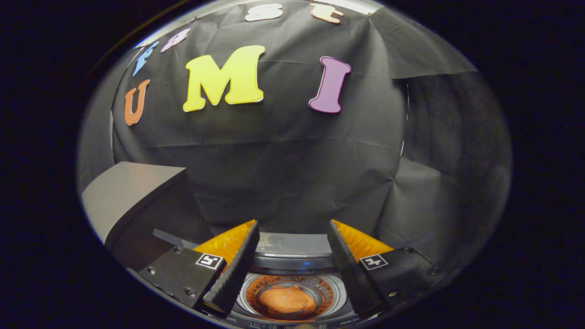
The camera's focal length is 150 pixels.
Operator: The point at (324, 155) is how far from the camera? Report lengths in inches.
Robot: 25.2 inches from the camera.
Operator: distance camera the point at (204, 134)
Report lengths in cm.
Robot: Roughly 51.4 centimetres from the viewpoint.
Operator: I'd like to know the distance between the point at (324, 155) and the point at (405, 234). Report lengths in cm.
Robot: Roughly 56.8 centimetres.
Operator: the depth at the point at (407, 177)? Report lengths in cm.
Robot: Somewhere near 48.2 centimetres.
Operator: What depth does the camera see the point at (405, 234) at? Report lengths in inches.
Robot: That's 17.1 inches.
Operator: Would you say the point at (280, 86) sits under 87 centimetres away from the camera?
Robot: Yes.
